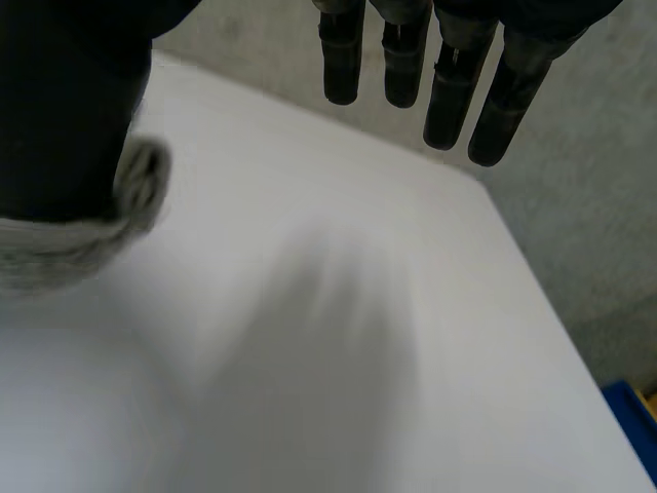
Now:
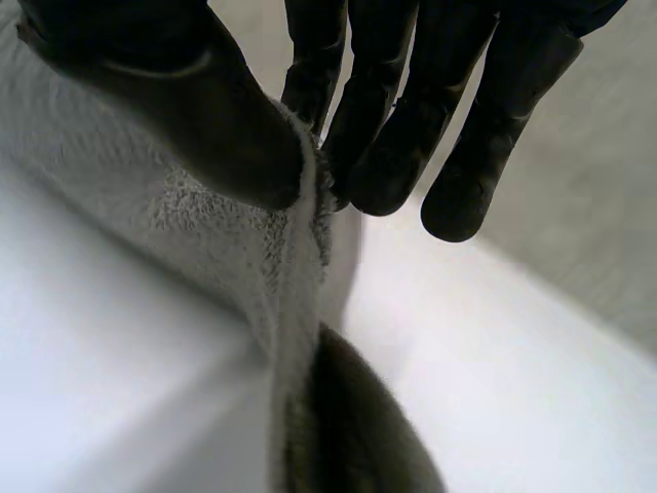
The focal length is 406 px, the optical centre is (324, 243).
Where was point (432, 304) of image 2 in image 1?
[238, 162]
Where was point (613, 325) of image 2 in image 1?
[428, 153]
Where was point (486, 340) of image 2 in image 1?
[298, 182]
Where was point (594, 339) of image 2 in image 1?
[409, 166]
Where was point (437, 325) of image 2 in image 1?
[244, 178]
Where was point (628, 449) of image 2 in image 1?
[435, 237]
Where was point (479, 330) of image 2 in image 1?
[291, 175]
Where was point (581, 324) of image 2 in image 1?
[397, 156]
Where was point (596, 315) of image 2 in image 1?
[413, 149]
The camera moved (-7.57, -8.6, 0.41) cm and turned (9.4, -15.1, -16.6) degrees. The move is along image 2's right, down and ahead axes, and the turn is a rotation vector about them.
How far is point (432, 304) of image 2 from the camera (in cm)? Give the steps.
In image 1: (238, 162)
Lens distortion: small
With the camera's turn undone = (238, 162) rotated by (-9.4, 15.1, 16.6) degrees = (362, 225)
Disparity in y = 225 - 304 = -79 px
Pixels from centre = 225 - 243 = -18 px
Depth = (focal length * move down - pixels from centre * move ahead) / disparity = (406 * (-8.6) - (-18) * 0.41) / (-79) = (-3491.6 - (-7.38)) / (-79) = -3484.22 / (-79) = 44.1 cm
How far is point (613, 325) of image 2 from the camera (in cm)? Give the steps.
In image 1: (428, 153)
Lens distortion: small
With the camera's turn undone = (428, 153) rotated by (-9.4, 15.1, 16.6) degrees = (564, 267)
Disparity in y = 267 - 325 = -58 px
Pixels from centre = 267 - 243 = 24 px
Depth = (focal length * move down - pixels from centre * move ahead) / disparity = (406 * (-8.6) - 24 * 0.41) / (-58) = (-3491.6 - 9.84) / (-58) = -3501.44 / (-58) = 60.4 cm
